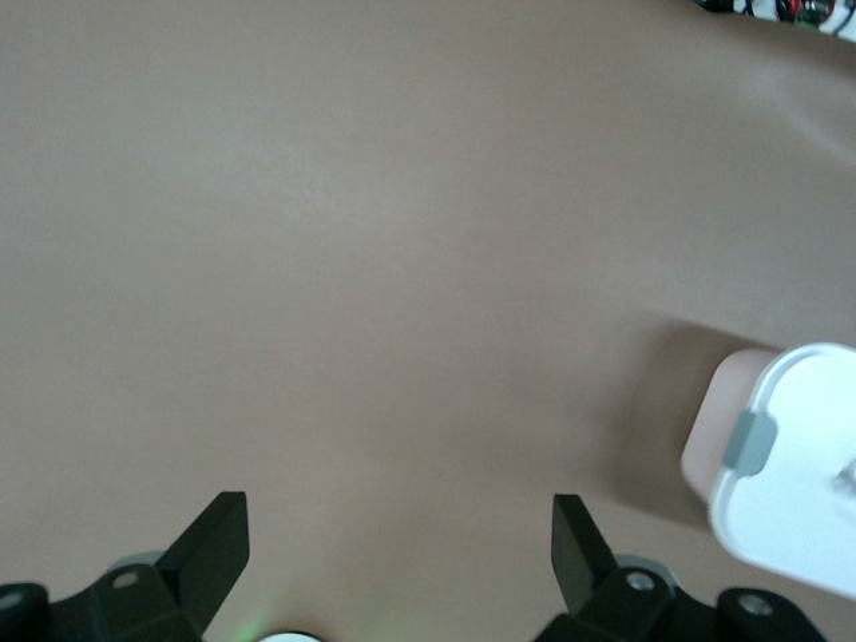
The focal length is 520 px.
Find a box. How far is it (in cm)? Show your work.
Position in the image: (803, 454)
Opposite edges: (769, 352), (769, 569)
Span in the image = 569 - 352 = 217 px
Actual span: about 22.7 cm
Depth = focal length * actual span / span in the image = 520 * 22.7 / 217 = 54.4 cm
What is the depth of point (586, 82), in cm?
63.3
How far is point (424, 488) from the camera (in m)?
0.691
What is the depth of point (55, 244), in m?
0.670
